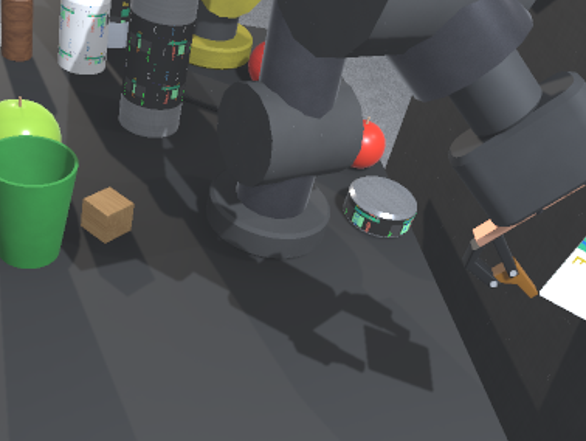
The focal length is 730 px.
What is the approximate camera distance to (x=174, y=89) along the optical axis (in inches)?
35.07

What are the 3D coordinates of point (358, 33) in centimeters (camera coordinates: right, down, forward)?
(3.4, -9.6, 37.6)

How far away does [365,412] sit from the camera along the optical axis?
0.648 meters

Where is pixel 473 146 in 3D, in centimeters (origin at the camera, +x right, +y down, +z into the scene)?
(11.1, -4.5, 45.0)

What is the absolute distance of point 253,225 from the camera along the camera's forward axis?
766 millimetres

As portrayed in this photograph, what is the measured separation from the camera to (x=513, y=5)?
405 mm

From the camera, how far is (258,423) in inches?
24.07

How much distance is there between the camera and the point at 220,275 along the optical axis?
2.447ft

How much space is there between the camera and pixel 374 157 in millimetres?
948

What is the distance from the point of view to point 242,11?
1073mm

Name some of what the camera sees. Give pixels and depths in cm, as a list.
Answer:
- cup [28, 207]: 63.6 cm
- bottle [84, 13]: 95.0 cm
